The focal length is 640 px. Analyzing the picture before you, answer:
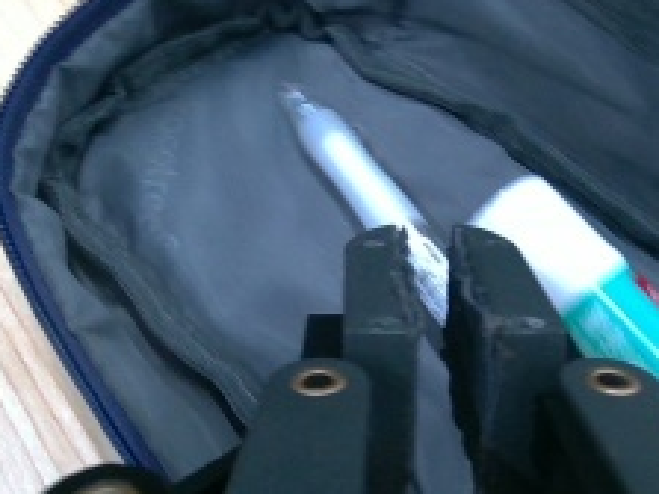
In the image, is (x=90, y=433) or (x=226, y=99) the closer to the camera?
(x=90, y=433)

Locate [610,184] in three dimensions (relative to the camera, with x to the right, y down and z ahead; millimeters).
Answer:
(67, -15, 148)

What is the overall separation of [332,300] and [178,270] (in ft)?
0.110

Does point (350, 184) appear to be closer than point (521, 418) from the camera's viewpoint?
No

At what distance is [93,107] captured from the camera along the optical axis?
14.8cm

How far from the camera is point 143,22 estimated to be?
5.91 inches

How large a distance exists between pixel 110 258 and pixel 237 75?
0.204ft

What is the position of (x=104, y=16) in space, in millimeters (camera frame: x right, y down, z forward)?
(-48, -50, 142)

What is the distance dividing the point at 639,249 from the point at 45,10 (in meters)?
0.186

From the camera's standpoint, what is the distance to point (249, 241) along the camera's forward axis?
0.487ft

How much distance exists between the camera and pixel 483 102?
0.162 meters

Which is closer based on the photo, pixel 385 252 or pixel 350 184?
pixel 385 252

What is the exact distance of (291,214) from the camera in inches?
6.08

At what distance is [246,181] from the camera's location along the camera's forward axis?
15.6 centimetres

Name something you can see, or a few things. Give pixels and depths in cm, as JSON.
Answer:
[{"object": "silver pen", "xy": [341, 161], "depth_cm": 15.6}]

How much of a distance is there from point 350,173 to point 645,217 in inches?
2.75

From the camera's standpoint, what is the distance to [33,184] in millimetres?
129

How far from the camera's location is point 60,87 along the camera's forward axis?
138mm
